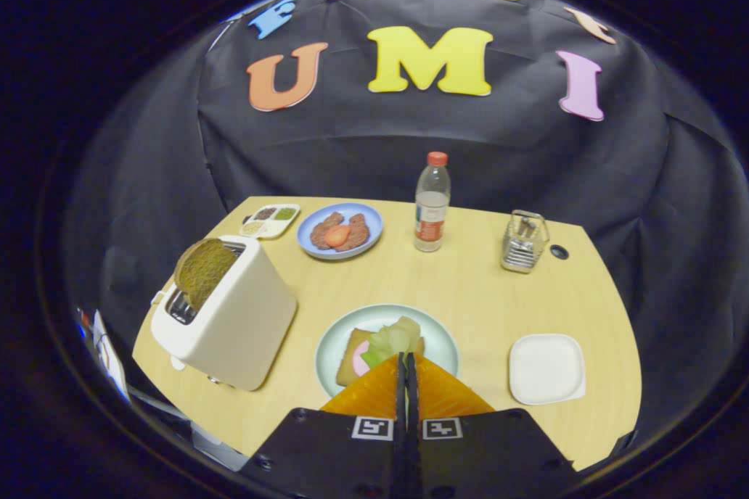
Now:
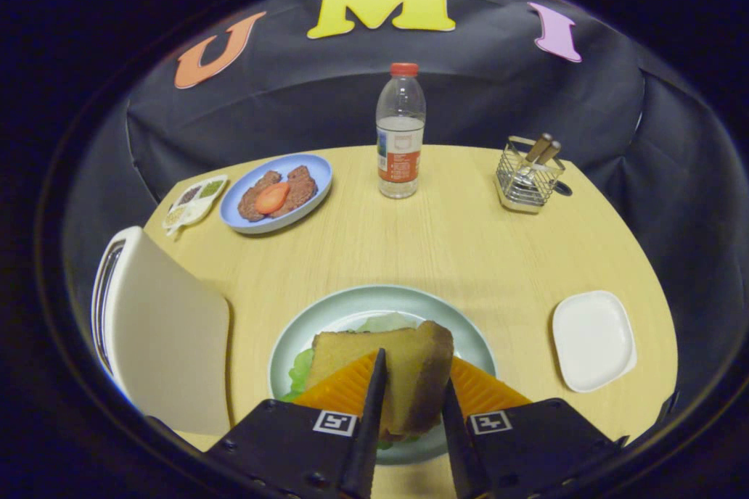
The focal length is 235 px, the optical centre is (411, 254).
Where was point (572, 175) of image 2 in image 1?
[576, 239]
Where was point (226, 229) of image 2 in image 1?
[299, 250]
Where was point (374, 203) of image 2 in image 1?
[409, 252]
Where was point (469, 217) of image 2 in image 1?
[473, 270]
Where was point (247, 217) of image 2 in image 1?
[317, 245]
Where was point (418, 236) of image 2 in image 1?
[433, 280]
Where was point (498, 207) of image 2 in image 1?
[498, 266]
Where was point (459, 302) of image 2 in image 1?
[448, 325]
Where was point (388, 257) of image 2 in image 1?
[410, 291]
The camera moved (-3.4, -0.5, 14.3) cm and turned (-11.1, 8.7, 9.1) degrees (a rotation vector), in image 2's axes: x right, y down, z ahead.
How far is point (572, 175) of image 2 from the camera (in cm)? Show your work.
In image 1: (576, 239)
Lens distortion: too large to triangulate
Depth by eye ≈ 45.9 cm
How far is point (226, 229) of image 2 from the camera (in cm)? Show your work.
In image 1: (299, 250)
Lens distortion: too large to triangulate
Depth by eye ≈ 29.2 cm
